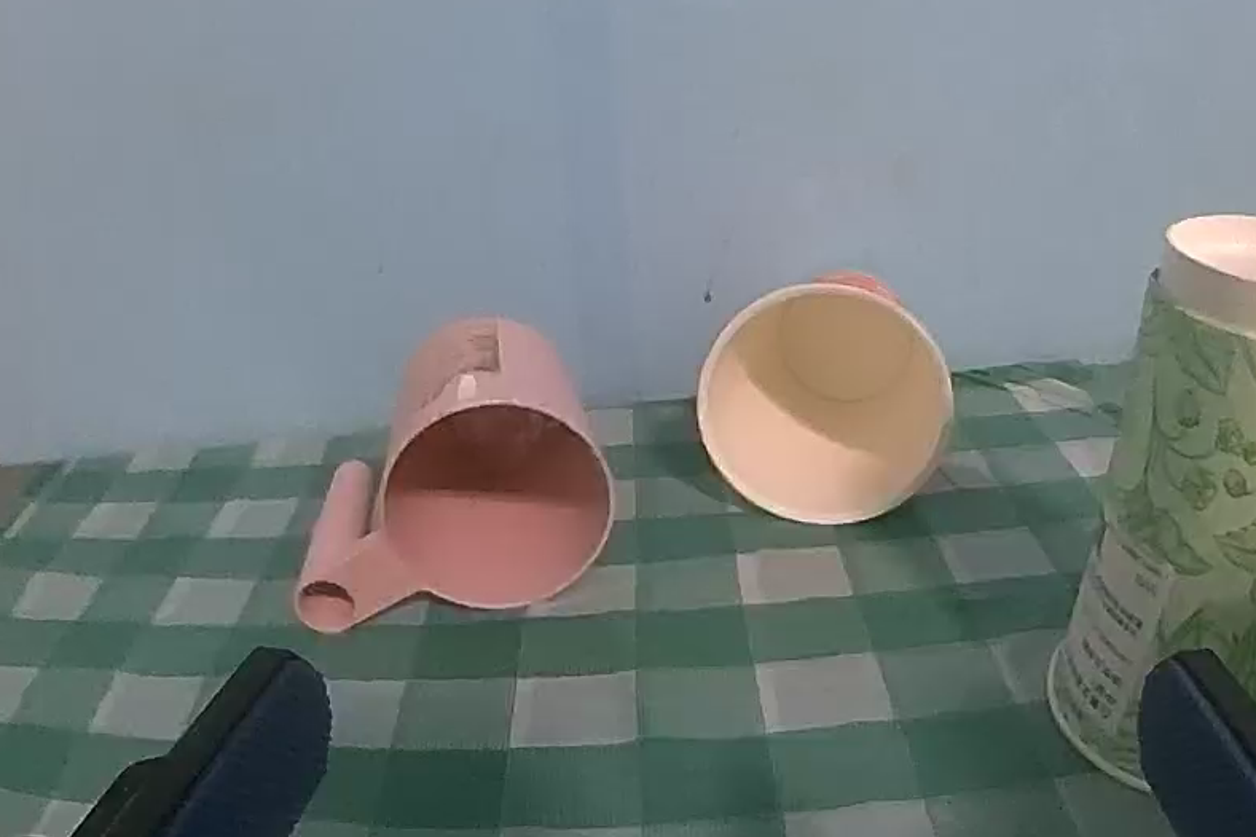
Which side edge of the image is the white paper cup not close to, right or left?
left
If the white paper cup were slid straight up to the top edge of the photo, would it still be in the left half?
no
